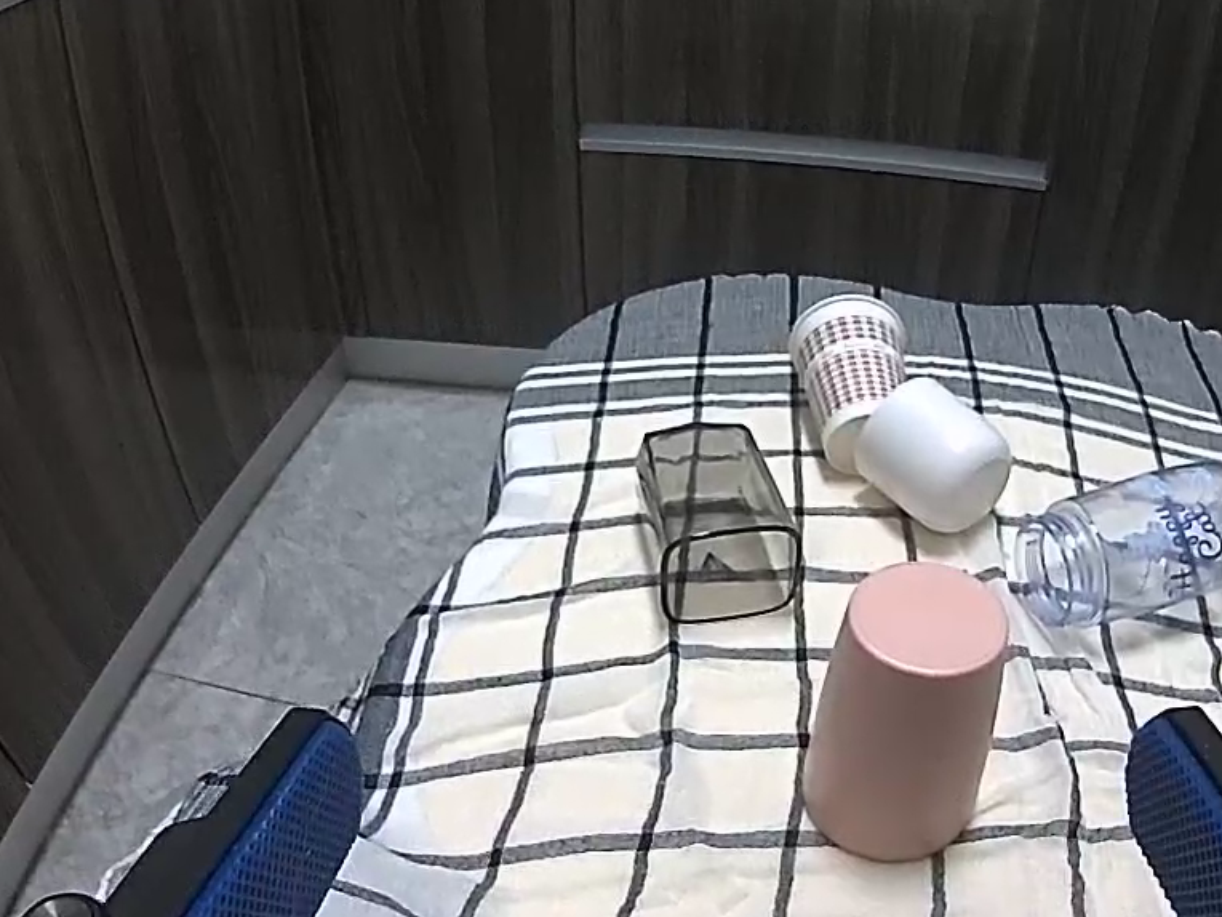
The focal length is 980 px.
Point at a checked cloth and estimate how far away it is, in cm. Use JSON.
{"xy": [591, 900], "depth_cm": 35.0}
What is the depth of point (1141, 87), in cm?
107.6
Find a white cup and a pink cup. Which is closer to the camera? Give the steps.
White cup: pixel (928, 452), depth: about 50.8 cm
Pink cup: pixel (901, 733), depth: about 33.0 cm
Comparison: 33.0 < 50.8
Closer: pink cup
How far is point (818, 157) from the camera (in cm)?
119.1
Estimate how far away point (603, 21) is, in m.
1.11
